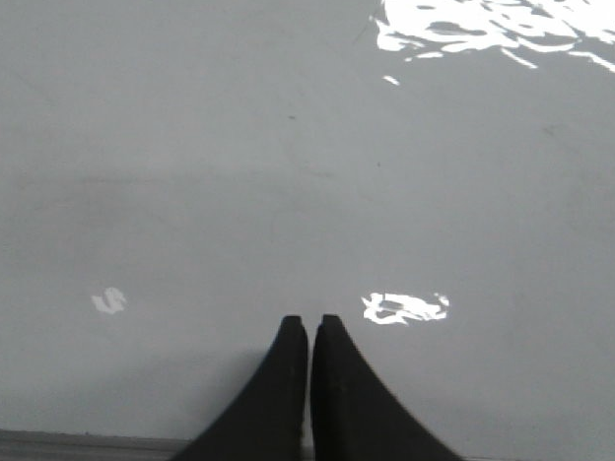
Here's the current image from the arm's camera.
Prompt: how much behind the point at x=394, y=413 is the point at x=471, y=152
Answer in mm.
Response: 77

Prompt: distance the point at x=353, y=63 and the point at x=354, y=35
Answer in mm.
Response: 9

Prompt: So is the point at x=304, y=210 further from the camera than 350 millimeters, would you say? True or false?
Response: False

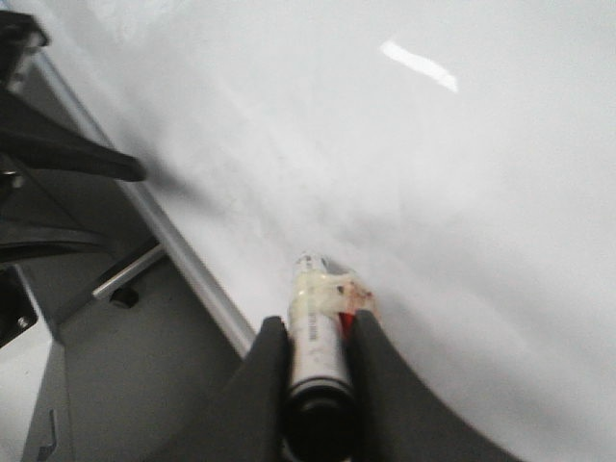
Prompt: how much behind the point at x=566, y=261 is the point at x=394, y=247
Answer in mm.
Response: 50

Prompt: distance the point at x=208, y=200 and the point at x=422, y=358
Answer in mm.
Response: 157

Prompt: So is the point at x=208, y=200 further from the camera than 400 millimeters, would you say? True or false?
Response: False

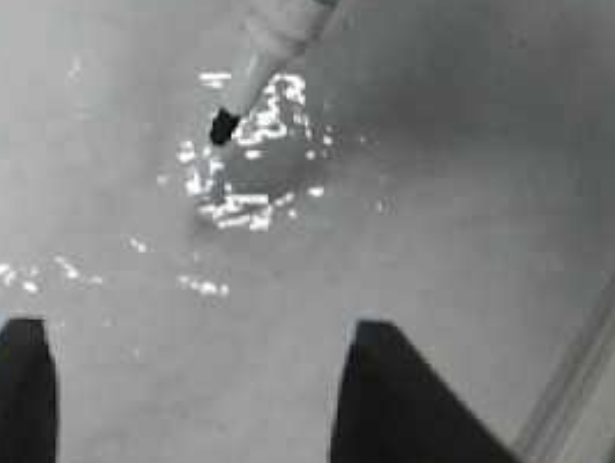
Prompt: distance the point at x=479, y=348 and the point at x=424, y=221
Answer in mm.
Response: 30

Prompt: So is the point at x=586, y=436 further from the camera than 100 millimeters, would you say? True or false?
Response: True

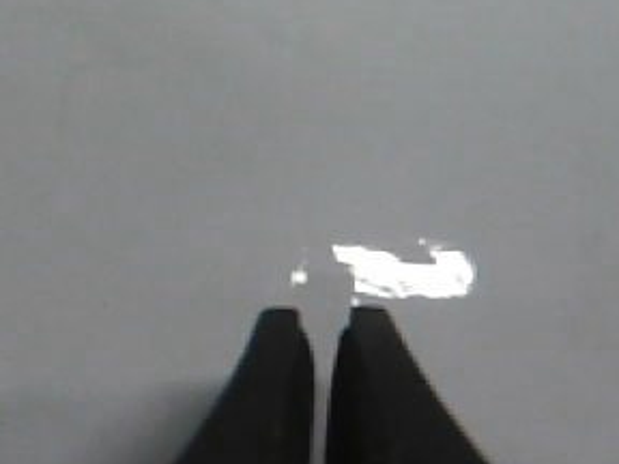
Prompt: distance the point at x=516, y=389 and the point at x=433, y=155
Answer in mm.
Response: 34

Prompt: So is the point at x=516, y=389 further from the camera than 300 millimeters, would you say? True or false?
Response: False

